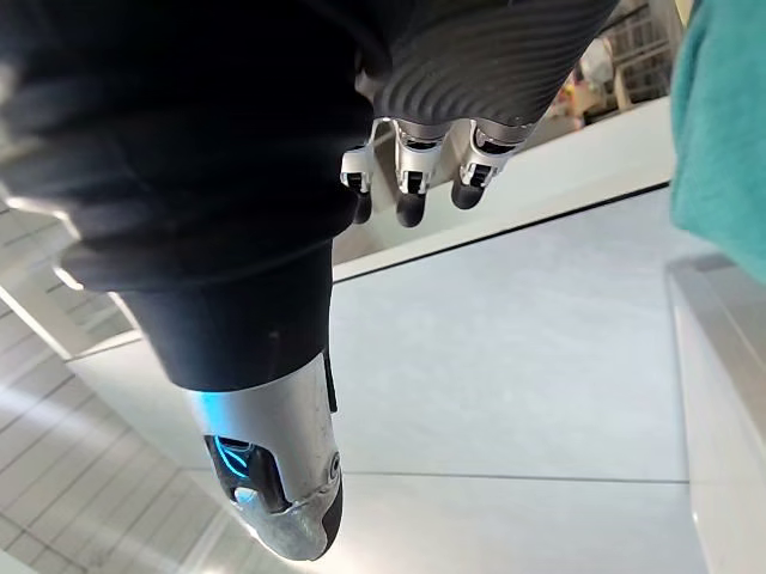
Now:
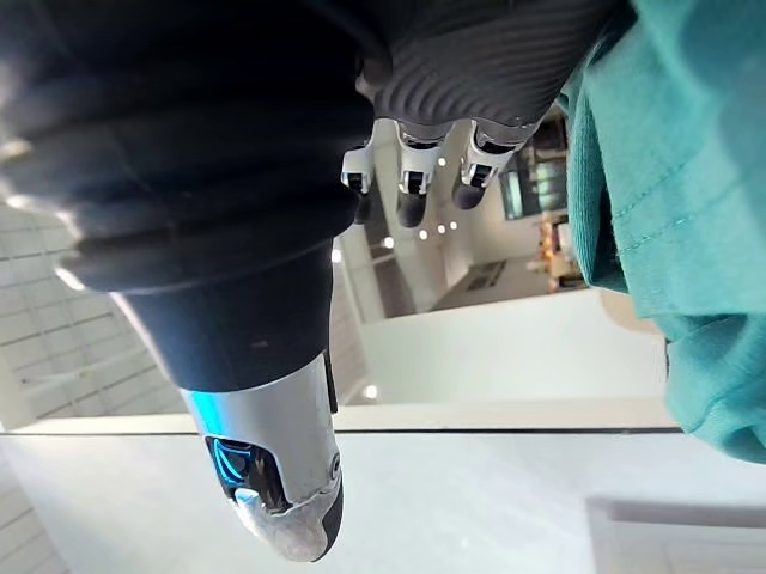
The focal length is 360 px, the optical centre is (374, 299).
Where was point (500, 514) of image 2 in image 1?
[562, 304]
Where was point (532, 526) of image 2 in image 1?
[597, 307]
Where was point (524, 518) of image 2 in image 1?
[589, 300]
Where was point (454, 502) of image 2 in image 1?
[510, 305]
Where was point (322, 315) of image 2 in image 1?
on the gripper
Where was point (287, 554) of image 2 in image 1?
on the gripper
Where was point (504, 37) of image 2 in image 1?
on the gripper
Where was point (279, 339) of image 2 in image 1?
on the gripper
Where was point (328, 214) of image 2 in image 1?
on the gripper
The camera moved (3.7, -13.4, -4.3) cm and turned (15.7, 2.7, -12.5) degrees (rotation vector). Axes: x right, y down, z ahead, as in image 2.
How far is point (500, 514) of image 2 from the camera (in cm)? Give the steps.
In image 1: (562, 304)
Lens distortion: small
Without the rotation = (562, 304) rotated by (-15.7, -2.7, 12.5) degrees = (534, 445)
Disparity in y = 445 - 514 = -69 px
Pixels from centre = 445 - 299 = 146 px
Depth = (focal length * move down - pixels from centre * move ahead) / disparity = (360 * (-13.4) - 146 * (-4.3)) / (-69) = (-4824 - (-627.8)) / (-69) = -4196.2 / (-69) = 60.8 cm
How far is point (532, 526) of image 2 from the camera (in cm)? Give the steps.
In image 1: (597, 307)
Lens distortion: small
Without the rotation = (597, 307) rotated by (-15.7, -2.7, 12.5) degrees = (569, 456)
Disparity in y = 456 - 526 = -70 px
Pixels from centre = 456 - 299 = 157 px
Depth = (focal length * move down - pixels from centre * move ahead) / disparity = (360 * (-13.4) - 157 * (-4.3)) / (-70) = (-4824 - (-675.1)) / (-70) = -4148.9 / (-70) = 59.3 cm
